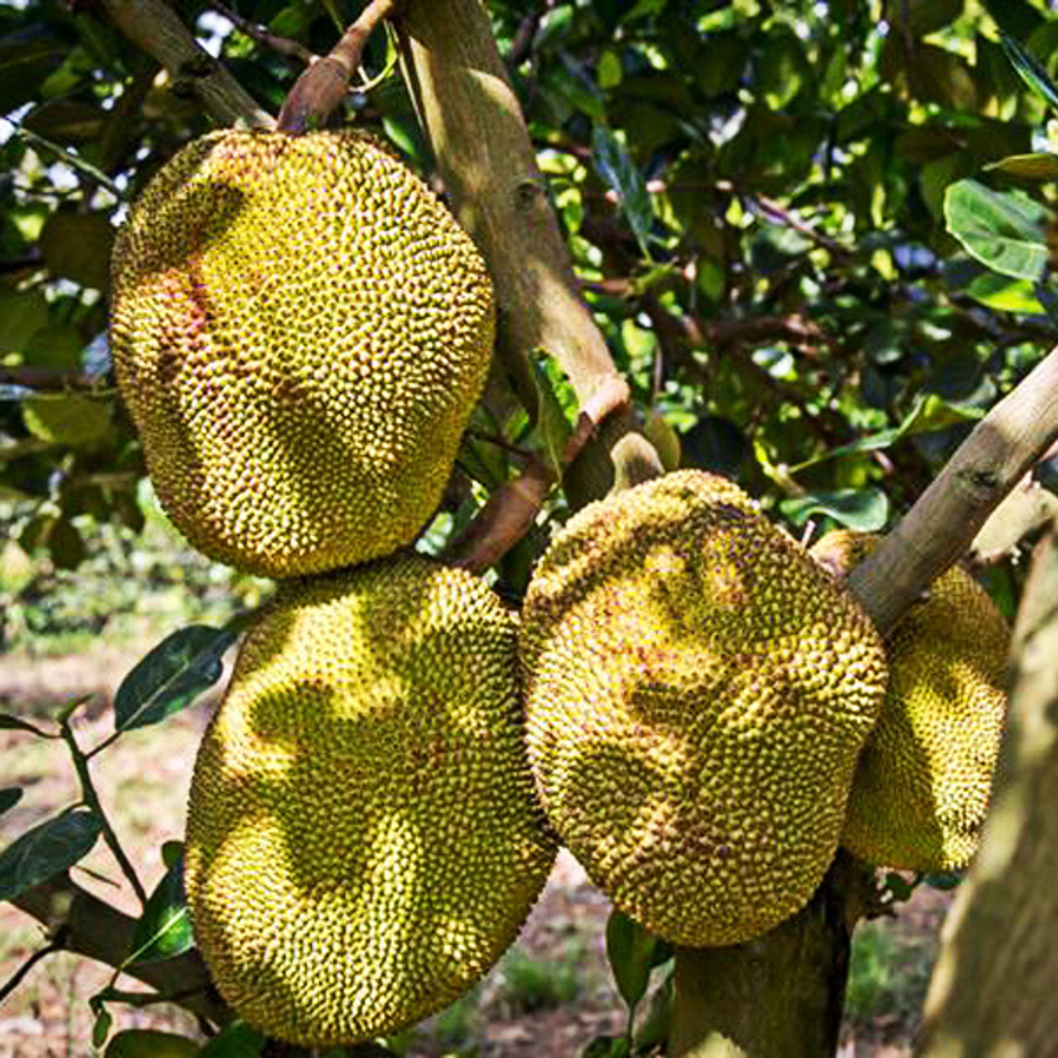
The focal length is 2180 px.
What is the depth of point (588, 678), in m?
1.611
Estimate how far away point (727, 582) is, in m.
1.593
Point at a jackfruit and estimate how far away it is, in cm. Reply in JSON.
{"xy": [365, 806], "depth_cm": 165.0}
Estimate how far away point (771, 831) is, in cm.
156.3
